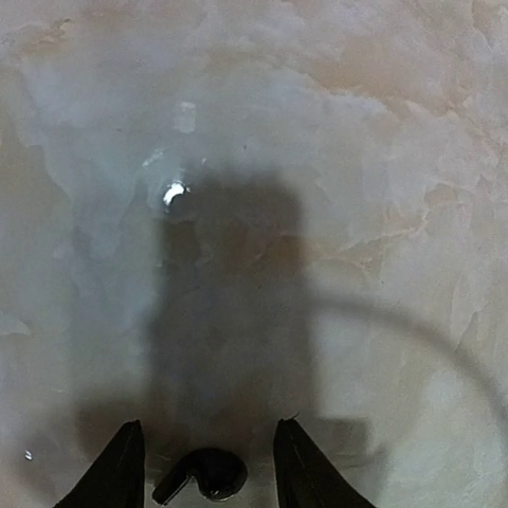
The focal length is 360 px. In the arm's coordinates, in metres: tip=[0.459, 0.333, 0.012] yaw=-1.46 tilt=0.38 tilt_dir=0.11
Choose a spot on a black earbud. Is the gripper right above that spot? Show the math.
Black earbud: at (218, 471)
Going straight down, the gripper lands at: (209, 435)
Offset right in the image ≈ 0.003 m
Offset up in the image ≈ -0.011 m
Image right, in the arm's axes = (cos(yaw), sin(yaw)) = (cos(-1.46), sin(-1.46)) = (0.111, -0.994)
Image up, in the arm's axes = (-sin(yaw), cos(yaw)) = (0.994, 0.111)
Move = offset right * image right + offset up * image up = 0.003 * (0.111, -0.994) + (-0.011) * (0.994, 0.111) = (-0.011, -0.004) m
New position = tip + move = (0.459, 0.333) + (-0.011, -0.004) = (0.448, 0.329) m
Distance to move = sqrt((-0.011)^2 + (-0.004)^2) = 0.012 m
Lined up (within 0.02 m)? 0.012 < 0.02, so yes
